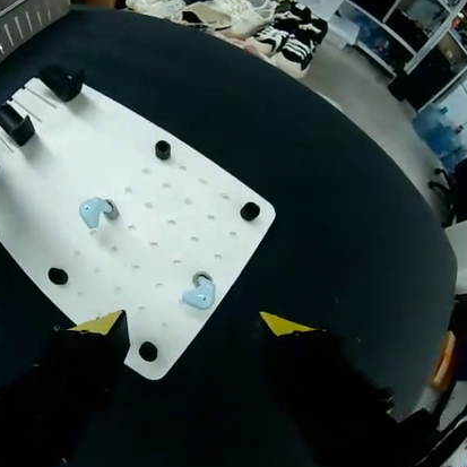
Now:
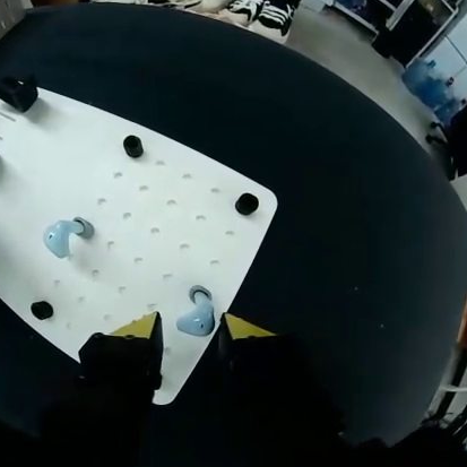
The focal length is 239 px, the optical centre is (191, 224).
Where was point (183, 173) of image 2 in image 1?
[201, 179]
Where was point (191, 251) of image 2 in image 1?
[199, 243]
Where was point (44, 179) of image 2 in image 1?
[79, 163]
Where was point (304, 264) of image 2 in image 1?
[292, 270]
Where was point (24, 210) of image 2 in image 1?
[55, 187]
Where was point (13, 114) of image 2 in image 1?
[54, 101]
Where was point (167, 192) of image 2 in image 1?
[186, 192]
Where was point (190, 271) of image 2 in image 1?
[196, 261]
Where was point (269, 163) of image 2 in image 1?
[273, 182]
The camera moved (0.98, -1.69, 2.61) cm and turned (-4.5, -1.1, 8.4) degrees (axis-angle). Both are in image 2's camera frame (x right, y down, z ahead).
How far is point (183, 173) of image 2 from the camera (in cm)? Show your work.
Match in image 1: (201, 179)
Lens distortion: small
Corrected for the turn = (201, 179) rotated by (4.5, 1.1, -8.4) degrees = (198, 158)
Parallax in x = 198 - 183 = 15 px
Pixels from centre = 198 - 191 = 7 px
Depth = (focal length * move right - pixels from centre * move ahead) / parallax = (239 * 0.98 - 7 * 2.61) / 15 = (234.22 - 18.27) / 15 = 215.95 / 15 = 14.4 cm
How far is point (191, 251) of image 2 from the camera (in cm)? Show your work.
Match in image 1: (199, 243)
Lens distortion: small
Corrected for the turn = (199, 243) rotated by (4.5, 1.1, -8.4) degrees = (205, 223)
Parallax in y = 223 - 251 = -28 px
Pixels from centre = 223 - 224 = -1 px
Depth = (focal length * move down - pixels from centre * move ahead) / parallax = (239 * (-1.69) - (-1) * 2.61) / (-28) = (-403.91 - (-2.61)) / (-28) = -401.3 / (-28) = 14.3 cm
